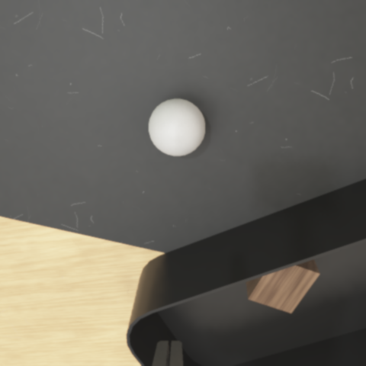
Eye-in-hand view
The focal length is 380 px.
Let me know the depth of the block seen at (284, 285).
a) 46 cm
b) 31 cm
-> b) 31 cm
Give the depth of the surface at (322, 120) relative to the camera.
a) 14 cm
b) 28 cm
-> b) 28 cm
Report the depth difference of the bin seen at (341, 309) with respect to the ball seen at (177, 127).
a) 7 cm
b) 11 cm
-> b) 11 cm
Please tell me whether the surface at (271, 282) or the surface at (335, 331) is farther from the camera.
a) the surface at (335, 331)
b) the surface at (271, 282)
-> a) the surface at (335, 331)
